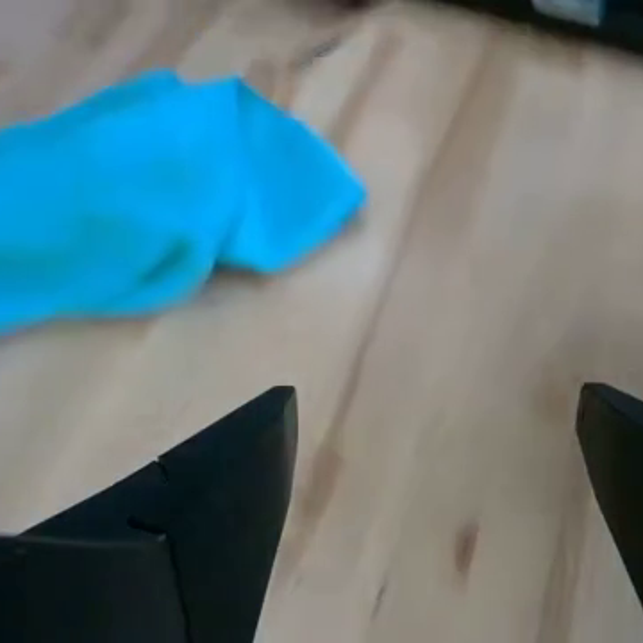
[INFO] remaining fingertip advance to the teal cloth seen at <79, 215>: 15.8 centimeters
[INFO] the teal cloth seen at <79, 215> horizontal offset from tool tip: Left: 15.0 centimeters
